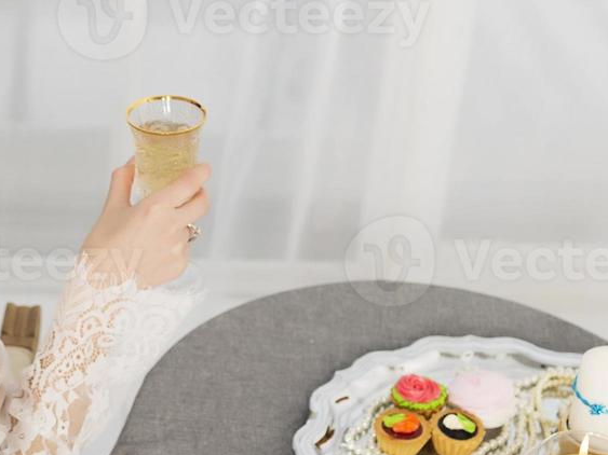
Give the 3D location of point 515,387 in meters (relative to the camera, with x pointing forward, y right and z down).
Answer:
(1.64, 0.25, 0.19)

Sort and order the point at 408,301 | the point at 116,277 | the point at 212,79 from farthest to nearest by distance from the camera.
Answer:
the point at 212,79, the point at 408,301, the point at 116,277

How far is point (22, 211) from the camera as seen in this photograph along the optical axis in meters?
2.58

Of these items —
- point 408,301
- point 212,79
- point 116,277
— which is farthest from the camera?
point 212,79

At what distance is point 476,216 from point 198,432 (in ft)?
4.15

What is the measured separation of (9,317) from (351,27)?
0.87m

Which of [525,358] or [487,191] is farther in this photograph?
[487,191]

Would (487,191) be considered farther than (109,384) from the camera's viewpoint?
Yes

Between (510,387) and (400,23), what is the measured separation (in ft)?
3.28

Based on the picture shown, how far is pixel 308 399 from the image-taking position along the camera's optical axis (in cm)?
162

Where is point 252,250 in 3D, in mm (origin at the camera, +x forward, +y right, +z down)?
(2669, -102, 46)

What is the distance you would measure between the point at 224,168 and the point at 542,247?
666 millimetres

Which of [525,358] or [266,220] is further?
[266,220]

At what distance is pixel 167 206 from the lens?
1.49 metres

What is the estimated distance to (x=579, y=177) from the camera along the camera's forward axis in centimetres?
267

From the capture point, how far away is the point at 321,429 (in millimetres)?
1555

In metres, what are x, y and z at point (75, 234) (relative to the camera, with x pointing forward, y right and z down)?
(2.63, -0.44, 0.01)

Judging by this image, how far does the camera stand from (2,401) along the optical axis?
4.99ft

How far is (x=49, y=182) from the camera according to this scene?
2.56 metres

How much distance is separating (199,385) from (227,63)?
949mm

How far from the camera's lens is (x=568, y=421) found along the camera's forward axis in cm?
144

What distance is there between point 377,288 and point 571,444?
0.53m

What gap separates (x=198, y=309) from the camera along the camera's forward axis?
2.69 metres
